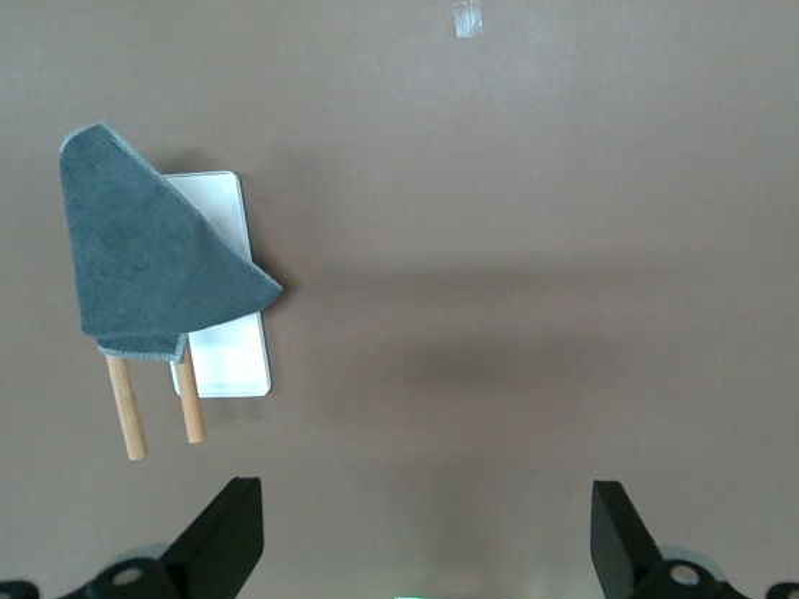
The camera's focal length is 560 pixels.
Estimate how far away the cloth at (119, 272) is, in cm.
44.0
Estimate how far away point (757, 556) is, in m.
0.612
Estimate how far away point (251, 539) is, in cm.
14.6
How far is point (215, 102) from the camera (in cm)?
53.6
